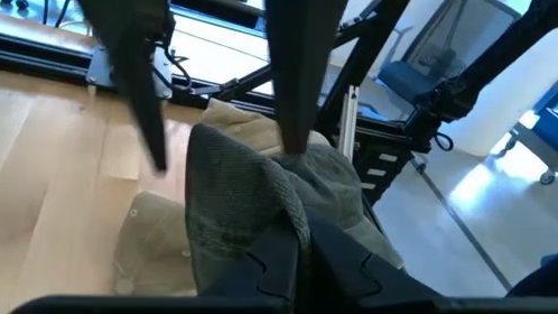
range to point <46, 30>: 597 mm
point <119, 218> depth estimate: 389 mm
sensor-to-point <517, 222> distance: 2552 mm
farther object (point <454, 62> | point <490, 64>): point <454, 62>
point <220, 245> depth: 128 mm
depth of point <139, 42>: 104 mm
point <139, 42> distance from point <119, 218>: 330 mm
